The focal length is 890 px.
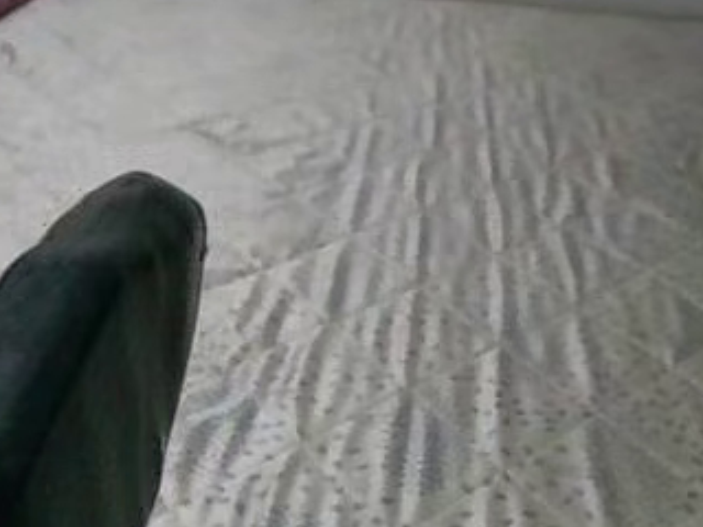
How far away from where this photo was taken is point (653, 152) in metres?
1.003

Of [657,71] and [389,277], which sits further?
[657,71]

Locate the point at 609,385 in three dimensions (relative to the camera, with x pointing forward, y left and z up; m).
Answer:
(0.691, -0.200, -0.093)

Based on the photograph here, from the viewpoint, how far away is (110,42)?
120.7 centimetres

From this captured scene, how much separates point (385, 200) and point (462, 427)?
30.5 cm

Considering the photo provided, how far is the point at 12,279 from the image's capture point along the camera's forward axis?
7.5cm

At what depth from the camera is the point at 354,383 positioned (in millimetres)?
684

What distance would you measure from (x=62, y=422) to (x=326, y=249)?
0.757 metres

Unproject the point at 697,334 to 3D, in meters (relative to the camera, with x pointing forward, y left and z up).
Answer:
(0.744, -0.291, -0.060)

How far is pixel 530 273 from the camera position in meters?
0.806

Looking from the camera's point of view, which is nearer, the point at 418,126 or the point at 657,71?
the point at 418,126

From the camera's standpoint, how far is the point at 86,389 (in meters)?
0.069

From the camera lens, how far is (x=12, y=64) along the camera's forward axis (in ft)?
3.732

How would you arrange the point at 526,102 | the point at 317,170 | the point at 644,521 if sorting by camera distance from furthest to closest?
the point at 526,102 → the point at 317,170 → the point at 644,521

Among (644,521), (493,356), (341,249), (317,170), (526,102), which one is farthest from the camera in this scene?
(526,102)

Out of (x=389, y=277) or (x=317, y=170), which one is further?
(x=317, y=170)

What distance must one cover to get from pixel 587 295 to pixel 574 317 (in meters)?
0.037

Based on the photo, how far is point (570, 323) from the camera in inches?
29.55

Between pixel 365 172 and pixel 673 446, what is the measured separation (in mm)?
432

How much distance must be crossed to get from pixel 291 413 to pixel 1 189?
425 mm

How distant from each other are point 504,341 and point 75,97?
0.619 metres

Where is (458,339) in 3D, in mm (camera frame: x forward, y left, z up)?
(729, -87, -60)

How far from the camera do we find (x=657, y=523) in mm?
588
